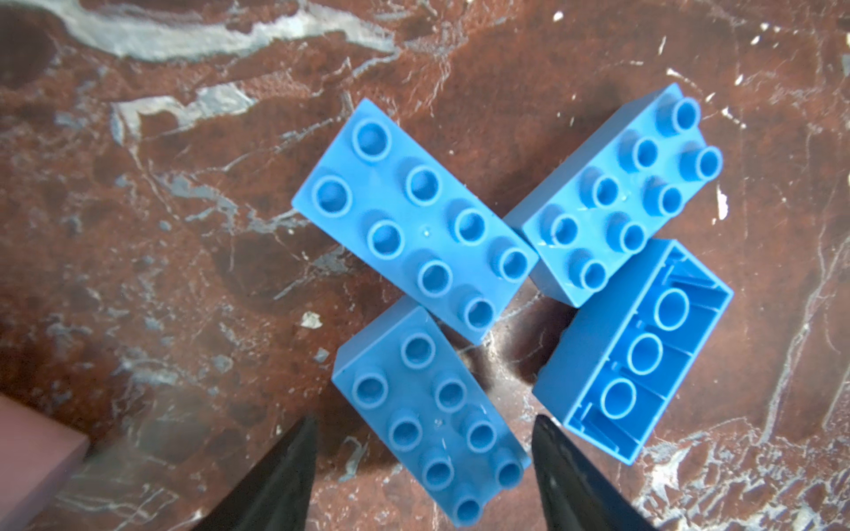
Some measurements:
> To get the studded lego at x=414, y=220 over to the upturned lego at x=630, y=359, would it have to go right or left in the image?
Right.
> When the upturned lego at x=630, y=359 is moved to the studded lego at x=414, y=220, is the motion up or down in the image?
Up.
